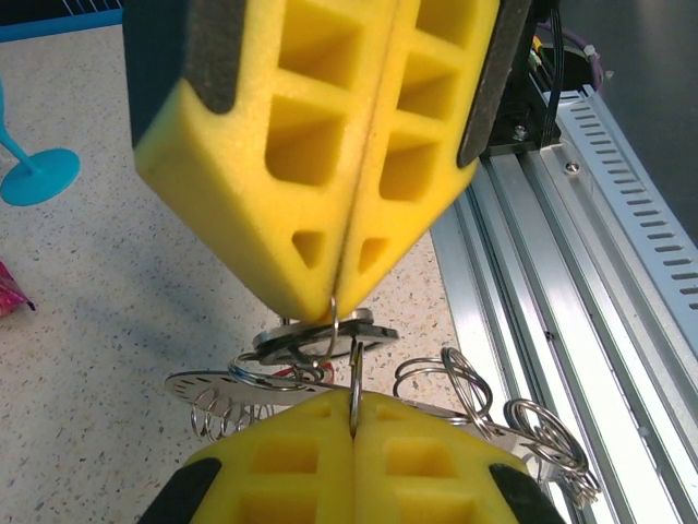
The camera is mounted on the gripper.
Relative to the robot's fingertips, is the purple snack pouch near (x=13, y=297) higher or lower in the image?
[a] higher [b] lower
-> [a]
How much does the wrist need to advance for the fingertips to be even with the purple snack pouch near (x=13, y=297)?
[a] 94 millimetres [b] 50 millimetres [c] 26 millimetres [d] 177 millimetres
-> [d]
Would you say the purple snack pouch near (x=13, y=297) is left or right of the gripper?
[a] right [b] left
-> [b]
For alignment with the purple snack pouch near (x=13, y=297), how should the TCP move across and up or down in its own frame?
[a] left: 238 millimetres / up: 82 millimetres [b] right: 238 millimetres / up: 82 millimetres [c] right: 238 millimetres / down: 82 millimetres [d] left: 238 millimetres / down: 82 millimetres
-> [d]
